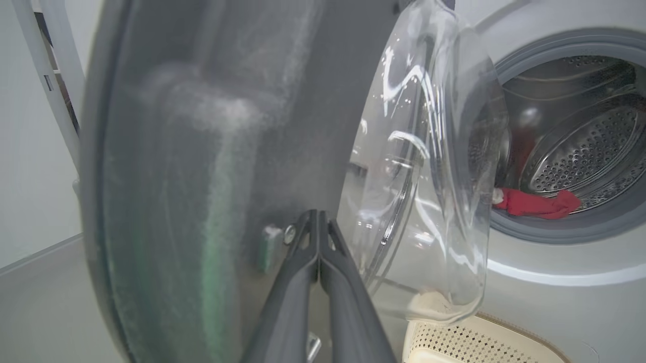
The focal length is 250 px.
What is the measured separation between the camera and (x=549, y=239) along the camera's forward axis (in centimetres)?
39.7

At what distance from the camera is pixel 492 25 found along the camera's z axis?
13.15 inches

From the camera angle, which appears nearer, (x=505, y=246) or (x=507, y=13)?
(x=507, y=13)

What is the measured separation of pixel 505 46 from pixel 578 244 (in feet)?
1.096

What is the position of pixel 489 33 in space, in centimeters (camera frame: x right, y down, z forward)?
(24.0, -21.2, 34.0)

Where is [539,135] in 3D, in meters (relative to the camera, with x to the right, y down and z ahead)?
(0.368, -0.076, 0.403)

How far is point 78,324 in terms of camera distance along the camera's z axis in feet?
1.643

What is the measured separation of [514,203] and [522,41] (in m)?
0.278

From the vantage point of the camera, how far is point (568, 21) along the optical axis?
29.0 cm

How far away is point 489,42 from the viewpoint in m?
0.346

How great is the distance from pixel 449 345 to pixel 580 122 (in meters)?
0.472

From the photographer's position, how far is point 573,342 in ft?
1.374

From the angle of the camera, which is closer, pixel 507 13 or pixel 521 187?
pixel 507 13

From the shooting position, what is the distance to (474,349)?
18.69 inches

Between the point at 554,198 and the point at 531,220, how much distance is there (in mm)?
62

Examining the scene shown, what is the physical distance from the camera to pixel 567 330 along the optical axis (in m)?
0.417

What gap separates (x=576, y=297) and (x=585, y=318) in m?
0.046

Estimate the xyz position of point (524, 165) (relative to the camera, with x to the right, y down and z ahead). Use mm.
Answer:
(365, -27, 434)

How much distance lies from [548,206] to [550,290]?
0.477 ft

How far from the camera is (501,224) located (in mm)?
432
